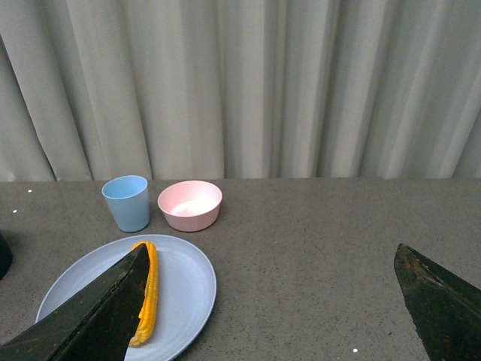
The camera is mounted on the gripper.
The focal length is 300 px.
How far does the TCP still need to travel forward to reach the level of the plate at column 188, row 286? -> about 8.5 inches
